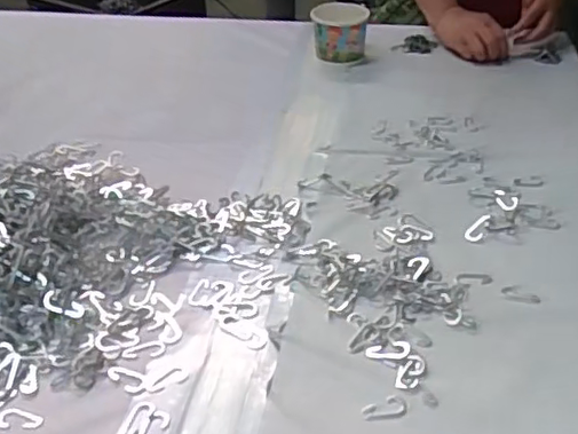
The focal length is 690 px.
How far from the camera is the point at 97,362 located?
1.999ft

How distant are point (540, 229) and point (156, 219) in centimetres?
41.9

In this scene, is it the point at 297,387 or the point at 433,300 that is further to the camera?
the point at 433,300

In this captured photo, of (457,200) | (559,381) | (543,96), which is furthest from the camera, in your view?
(543,96)

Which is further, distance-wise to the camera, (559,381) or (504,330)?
(504,330)

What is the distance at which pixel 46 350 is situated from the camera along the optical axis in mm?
621

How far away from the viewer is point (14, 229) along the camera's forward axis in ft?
2.184

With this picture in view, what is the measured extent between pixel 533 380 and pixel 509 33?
2.405 feet

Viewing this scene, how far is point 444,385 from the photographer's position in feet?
1.854

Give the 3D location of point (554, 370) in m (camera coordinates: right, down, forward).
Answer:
(0.224, 0.129, 0.568)

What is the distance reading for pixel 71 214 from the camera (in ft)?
2.481

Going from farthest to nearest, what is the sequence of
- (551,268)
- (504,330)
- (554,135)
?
(554,135), (551,268), (504,330)

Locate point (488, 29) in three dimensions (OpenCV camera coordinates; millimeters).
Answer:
(324, -305, 1097)

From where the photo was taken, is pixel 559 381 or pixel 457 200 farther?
pixel 457 200

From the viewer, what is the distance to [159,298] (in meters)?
0.678

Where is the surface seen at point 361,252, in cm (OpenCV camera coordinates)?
(7.6, 3.7, 71.9)

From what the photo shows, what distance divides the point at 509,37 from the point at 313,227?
0.585 meters

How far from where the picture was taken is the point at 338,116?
993 millimetres

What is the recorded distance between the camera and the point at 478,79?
1072 mm

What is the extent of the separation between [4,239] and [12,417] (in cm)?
17.0

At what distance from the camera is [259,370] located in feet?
1.949

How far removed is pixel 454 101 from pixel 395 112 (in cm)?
9.9

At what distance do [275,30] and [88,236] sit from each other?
2.068 ft
